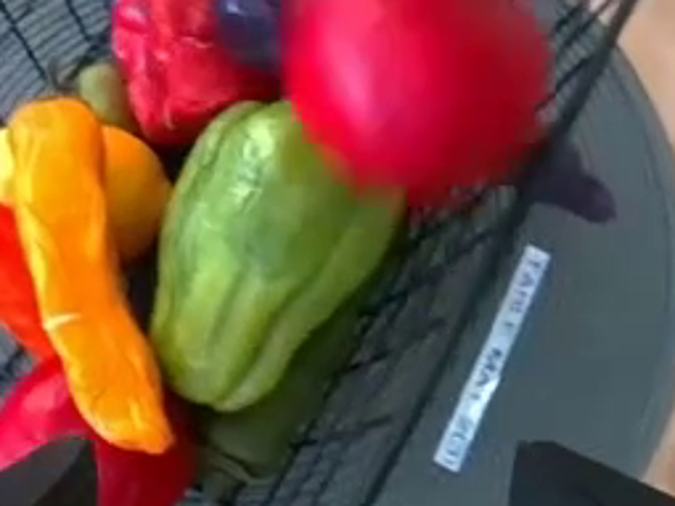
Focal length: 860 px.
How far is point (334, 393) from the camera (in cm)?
32.7
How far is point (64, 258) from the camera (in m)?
0.26
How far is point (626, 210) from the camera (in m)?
0.35
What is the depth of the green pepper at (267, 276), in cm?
25.9
